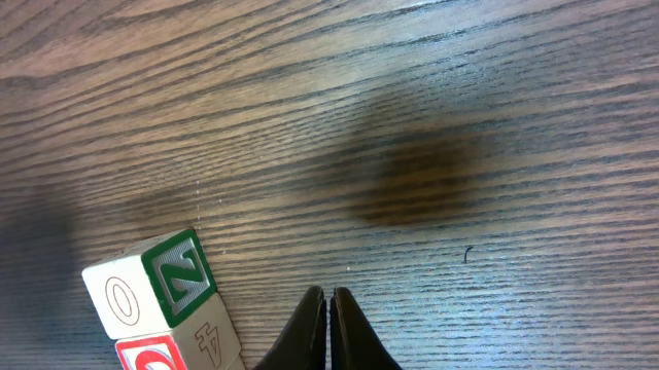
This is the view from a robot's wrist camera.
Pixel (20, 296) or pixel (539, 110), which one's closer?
The closer one is pixel (539, 110).
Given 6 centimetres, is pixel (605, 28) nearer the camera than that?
No.
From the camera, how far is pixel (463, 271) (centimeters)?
11.7 centimetres, roughly.
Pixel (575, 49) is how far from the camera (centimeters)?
Its depth is about 9.5 centimetres.
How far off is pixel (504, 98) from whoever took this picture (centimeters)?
10.3 centimetres.
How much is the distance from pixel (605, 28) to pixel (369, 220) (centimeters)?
They're about 9.0 centimetres apart.
